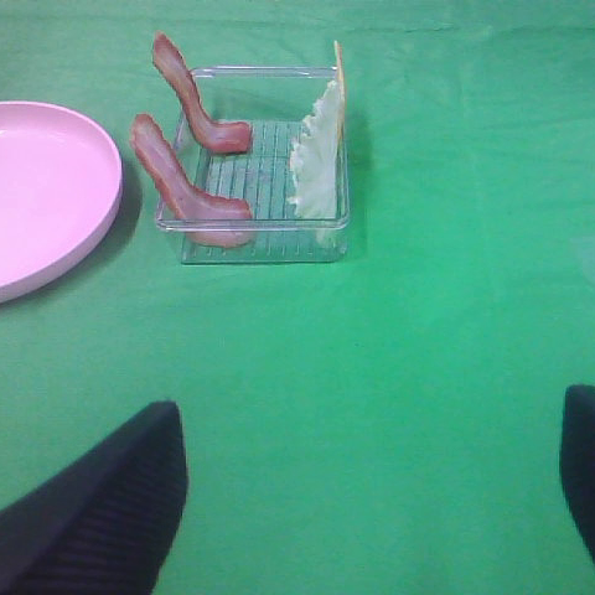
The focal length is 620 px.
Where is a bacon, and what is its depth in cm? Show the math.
Pixel: (220, 136)
Endpoints: (153, 57), (241, 151)
Apparent size = √((241 - 153)² + (151 - 57)²) = 129 px
True size ≈ 10.3 cm
Depth = focal length × true size / apparent size = 620 × 10.3 / 129 = 49.5 cm
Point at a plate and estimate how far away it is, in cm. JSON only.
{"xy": [44, 161], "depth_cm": 51.0}
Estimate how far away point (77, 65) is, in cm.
60.6
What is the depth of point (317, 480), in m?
0.358
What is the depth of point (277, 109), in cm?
57.3
